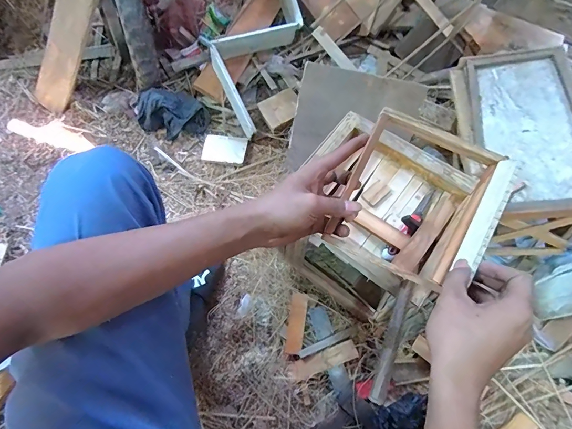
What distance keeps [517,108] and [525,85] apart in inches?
2.66

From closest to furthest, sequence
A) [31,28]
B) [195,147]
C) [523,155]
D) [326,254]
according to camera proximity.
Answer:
[523,155], [326,254], [195,147], [31,28]

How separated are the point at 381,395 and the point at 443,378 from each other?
0.479ft

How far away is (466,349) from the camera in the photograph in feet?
0.989

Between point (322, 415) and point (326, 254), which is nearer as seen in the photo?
point (322, 415)

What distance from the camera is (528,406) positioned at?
0.693 metres

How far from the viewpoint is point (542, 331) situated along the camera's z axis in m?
0.769

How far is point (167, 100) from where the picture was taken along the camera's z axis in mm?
987

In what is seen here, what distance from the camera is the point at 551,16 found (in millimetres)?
1084

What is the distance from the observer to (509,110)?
714 mm

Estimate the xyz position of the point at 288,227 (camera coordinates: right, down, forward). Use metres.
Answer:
(0.003, 0.013, 0.363)

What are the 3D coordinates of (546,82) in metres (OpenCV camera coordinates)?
(0.542, -0.276, 0.724)

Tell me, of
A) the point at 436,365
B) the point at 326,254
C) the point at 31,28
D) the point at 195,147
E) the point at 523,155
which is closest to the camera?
the point at 436,365

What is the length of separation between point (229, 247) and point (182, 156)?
0.704 meters

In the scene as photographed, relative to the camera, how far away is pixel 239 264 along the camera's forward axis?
839mm

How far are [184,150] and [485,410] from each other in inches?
37.73

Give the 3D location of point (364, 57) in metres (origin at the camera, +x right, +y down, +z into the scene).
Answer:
(0.248, -0.500, 1.099)

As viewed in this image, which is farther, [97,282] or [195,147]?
[195,147]

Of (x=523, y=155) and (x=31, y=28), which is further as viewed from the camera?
(x=31, y=28)

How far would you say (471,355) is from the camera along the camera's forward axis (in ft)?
0.974

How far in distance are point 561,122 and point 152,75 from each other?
3.232ft

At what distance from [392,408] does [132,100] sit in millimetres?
1062

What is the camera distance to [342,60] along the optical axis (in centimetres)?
88.0
